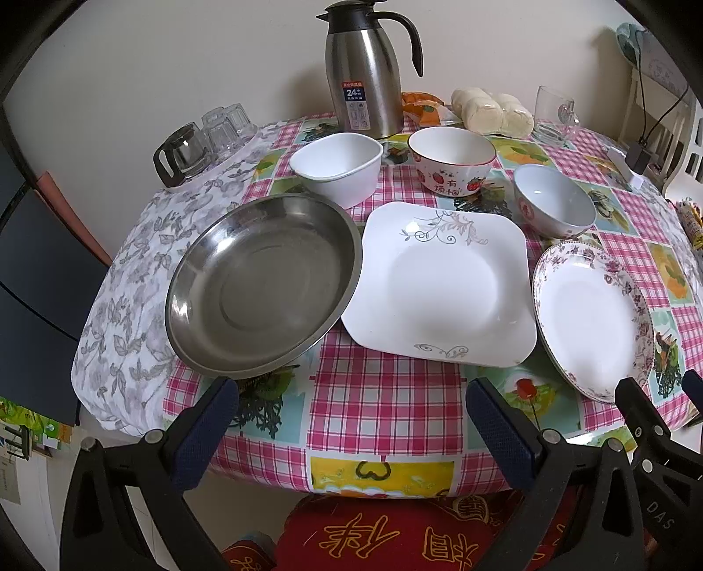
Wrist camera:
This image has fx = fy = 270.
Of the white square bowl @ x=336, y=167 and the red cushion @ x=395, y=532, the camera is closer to the red cushion.
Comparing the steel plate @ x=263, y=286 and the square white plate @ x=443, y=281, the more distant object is the steel plate.
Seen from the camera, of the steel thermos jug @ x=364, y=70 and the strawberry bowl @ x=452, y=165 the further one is the steel thermos jug.
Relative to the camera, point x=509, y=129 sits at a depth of 14.2 inches.
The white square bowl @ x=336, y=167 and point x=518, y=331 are 12.6 inches apart.
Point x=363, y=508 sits 7.9 inches from the camera.
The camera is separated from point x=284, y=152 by 17.5 inches.
